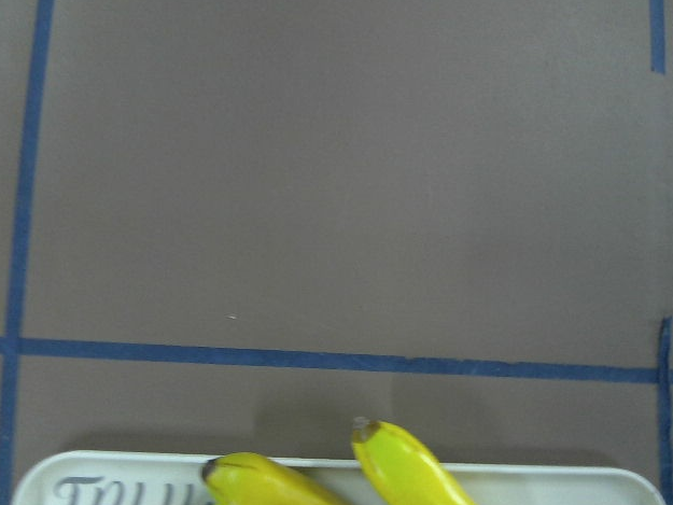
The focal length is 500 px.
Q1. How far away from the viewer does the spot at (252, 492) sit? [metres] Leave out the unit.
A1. 0.263

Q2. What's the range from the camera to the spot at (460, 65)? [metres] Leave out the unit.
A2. 0.331

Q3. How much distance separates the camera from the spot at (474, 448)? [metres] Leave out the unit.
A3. 0.307

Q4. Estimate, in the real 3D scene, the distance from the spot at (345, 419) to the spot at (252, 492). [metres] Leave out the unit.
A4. 0.069

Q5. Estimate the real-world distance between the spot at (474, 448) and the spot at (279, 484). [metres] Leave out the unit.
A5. 0.122

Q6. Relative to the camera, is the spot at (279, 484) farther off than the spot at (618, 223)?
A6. no

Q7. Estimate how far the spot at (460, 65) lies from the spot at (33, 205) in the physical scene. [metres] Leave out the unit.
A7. 0.283

